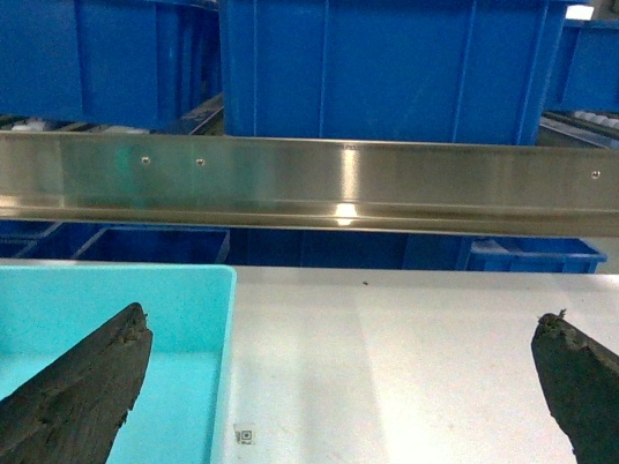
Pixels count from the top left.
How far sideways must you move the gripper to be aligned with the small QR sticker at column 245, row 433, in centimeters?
5 left
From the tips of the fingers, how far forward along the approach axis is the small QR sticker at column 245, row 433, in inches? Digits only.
6
